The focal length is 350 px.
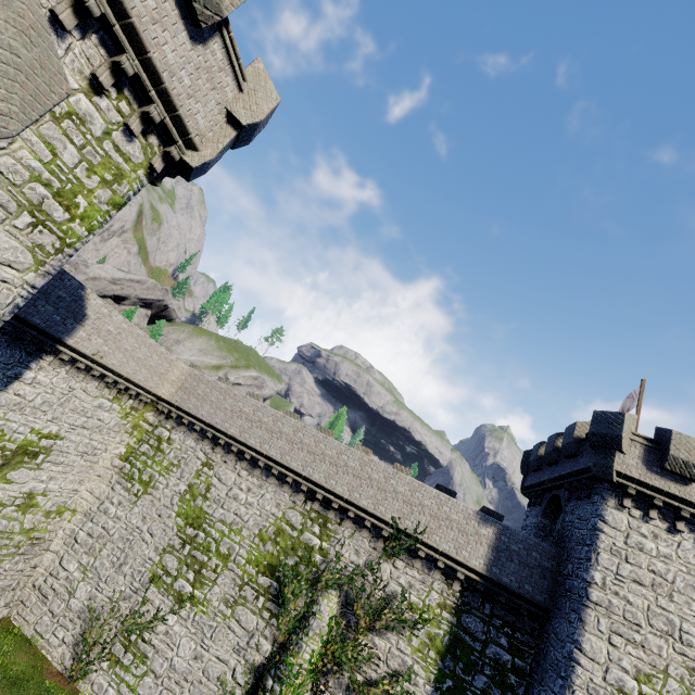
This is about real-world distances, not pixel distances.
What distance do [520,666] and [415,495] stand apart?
8.11 meters

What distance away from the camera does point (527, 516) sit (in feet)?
76.6

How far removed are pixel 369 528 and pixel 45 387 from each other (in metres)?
17.7

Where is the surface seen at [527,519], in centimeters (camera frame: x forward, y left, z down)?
(2311, -1195, 1145)

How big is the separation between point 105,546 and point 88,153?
2118 cm

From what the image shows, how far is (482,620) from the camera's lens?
16375 mm

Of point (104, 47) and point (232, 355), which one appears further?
point (232, 355)

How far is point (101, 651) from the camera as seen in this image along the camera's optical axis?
17.3m

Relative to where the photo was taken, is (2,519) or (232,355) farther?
(232,355)

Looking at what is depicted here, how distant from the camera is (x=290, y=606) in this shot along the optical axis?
17109 millimetres

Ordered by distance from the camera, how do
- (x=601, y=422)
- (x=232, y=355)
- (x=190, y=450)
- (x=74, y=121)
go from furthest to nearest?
(x=232, y=355), (x=190, y=450), (x=601, y=422), (x=74, y=121)

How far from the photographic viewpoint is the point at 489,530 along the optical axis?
17.6 meters

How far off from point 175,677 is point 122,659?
9.73 ft

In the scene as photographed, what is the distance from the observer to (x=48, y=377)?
54.9 ft

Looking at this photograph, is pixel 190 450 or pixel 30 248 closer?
pixel 30 248

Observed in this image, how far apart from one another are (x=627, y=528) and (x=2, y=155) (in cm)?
2326

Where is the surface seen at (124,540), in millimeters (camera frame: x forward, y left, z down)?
(19734, 12673, 10946)

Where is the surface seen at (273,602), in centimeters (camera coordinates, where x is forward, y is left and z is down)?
(1761, 377, 1290)

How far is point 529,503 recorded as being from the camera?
77.3ft

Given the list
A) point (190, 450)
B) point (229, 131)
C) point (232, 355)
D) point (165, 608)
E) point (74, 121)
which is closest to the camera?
point (74, 121)

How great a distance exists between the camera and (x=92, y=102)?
7.45 m

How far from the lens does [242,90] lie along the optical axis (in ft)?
33.5

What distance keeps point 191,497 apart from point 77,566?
6874mm
